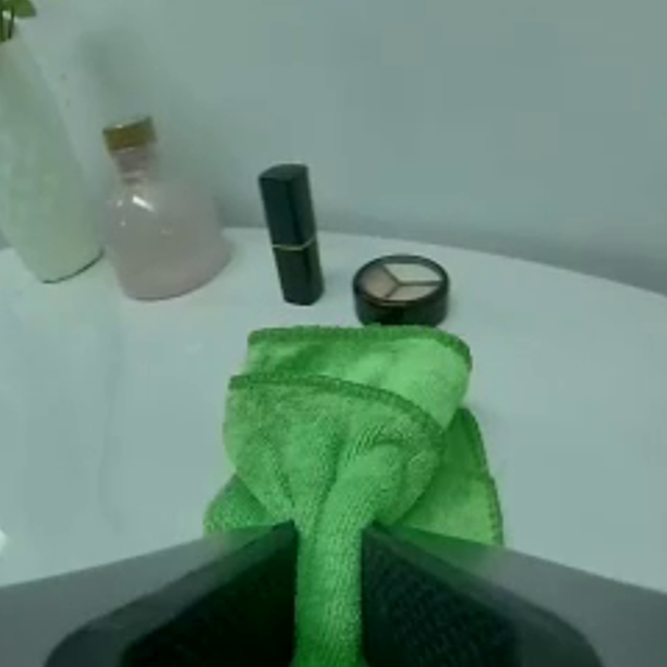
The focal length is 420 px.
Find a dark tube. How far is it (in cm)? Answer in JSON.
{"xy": [287, 240], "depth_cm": 20.8}
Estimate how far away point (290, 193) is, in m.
0.193
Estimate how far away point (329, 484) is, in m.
0.112
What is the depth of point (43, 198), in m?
0.254
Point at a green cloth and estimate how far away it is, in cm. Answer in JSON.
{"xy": [354, 446], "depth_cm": 11.7}
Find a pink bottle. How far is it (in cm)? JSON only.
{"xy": [165, 226], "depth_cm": 23.8}
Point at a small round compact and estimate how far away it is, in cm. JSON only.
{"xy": [407, 293], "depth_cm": 20.2}
